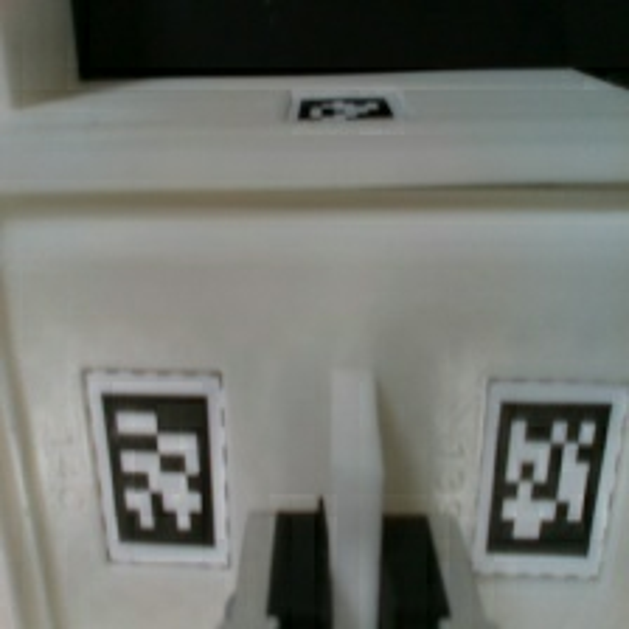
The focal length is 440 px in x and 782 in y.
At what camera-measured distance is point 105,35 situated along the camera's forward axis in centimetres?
12.0

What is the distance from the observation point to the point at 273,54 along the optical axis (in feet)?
0.395

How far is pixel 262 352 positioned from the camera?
0.237 feet

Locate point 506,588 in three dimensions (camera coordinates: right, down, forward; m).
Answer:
(0.037, 0.031, 0.088)

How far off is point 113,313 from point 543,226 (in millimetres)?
70

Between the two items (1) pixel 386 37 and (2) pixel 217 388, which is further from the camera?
(1) pixel 386 37

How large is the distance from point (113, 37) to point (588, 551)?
13.1 cm

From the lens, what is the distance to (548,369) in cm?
7.8

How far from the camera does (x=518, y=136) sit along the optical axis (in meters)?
0.071

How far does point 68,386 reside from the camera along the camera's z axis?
0.074 meters

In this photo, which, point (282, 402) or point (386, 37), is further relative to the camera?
point (386, 37)

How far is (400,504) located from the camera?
7.8 cm

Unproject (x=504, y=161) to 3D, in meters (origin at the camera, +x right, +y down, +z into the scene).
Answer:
(0.030, -0.013, 0.071)

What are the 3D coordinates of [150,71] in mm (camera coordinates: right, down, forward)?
(-46, -37, 122)

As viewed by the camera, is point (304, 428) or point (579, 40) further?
point (579, 40)

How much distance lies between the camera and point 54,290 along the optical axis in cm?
7.0

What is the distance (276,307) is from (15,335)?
4.3cm

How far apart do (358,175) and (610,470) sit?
0.193ft

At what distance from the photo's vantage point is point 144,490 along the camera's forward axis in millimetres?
79

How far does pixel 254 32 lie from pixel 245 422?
0.069 m
